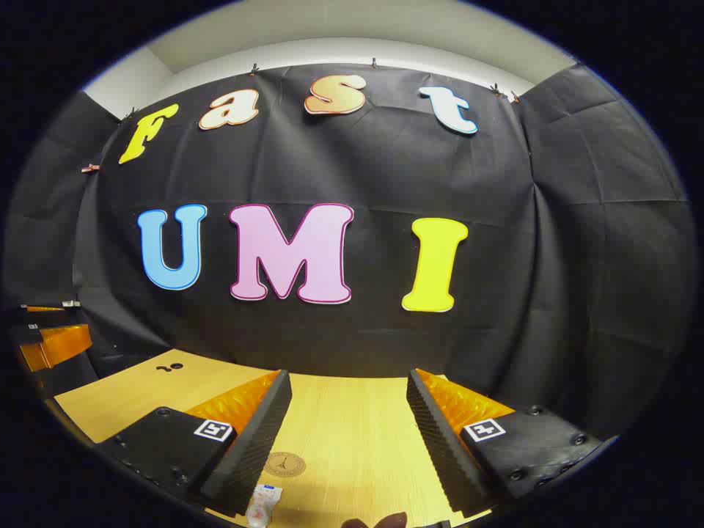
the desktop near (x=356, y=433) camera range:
16.1 inches.
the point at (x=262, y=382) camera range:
4.6 inches.
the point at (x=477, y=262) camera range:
24.7 inches.
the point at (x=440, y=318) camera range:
26.0 inches.
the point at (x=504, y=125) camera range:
22.1 inches.
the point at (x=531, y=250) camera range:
24.3 inches.
